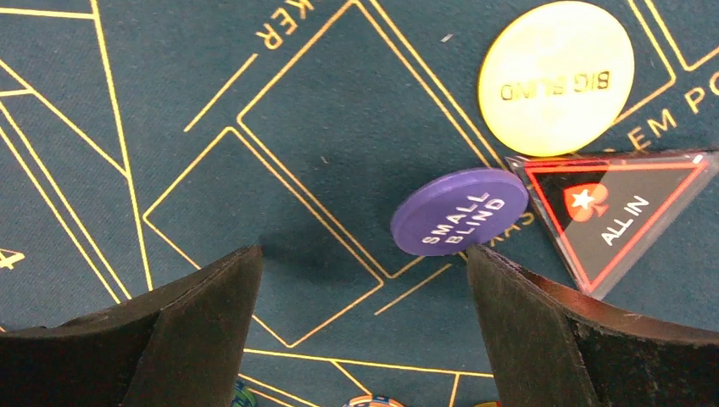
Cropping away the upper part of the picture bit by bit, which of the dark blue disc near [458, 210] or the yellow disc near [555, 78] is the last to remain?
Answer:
the dark blue disc
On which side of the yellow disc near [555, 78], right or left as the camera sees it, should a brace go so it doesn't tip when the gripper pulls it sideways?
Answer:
left
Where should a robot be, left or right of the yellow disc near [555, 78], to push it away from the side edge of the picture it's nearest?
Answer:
right
